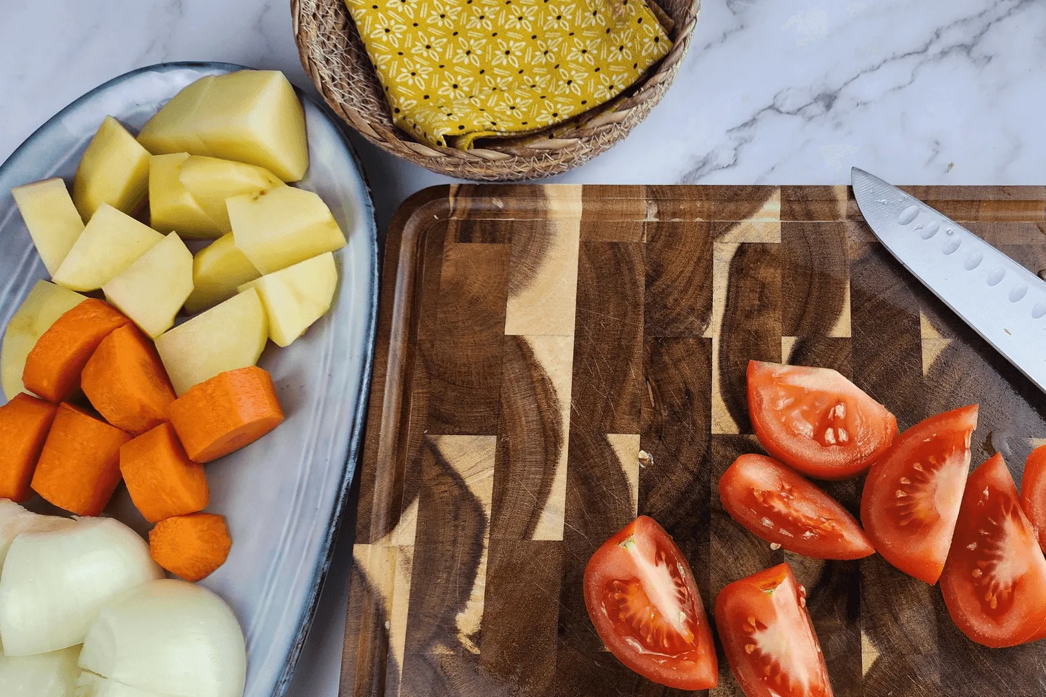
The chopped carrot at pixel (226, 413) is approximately 2.7cm in width.
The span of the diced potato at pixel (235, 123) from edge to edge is 3.4cm.
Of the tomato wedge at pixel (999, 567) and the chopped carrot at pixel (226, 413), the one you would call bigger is the tomato wedge.
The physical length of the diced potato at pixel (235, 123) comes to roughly 6.0cm.
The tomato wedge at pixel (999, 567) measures 3.7cm across.
